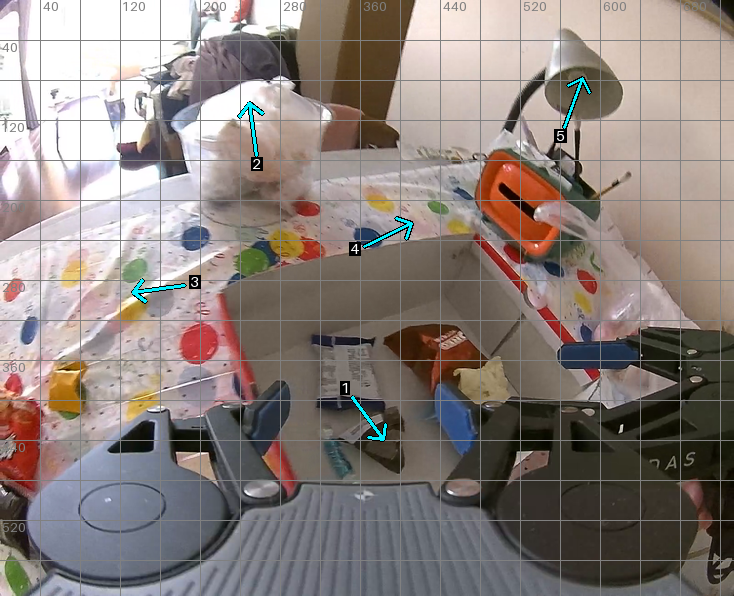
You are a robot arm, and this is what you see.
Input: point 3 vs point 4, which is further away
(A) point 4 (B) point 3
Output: A
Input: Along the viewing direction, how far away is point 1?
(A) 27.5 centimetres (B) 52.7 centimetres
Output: A
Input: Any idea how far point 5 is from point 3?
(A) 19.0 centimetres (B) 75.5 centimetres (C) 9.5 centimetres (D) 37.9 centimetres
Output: B
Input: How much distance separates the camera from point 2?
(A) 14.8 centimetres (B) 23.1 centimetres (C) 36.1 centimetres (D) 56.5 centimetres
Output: C
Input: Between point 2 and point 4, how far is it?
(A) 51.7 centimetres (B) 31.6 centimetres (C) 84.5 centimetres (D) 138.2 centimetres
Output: B
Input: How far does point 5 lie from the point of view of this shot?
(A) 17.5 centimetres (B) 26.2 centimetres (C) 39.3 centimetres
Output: C
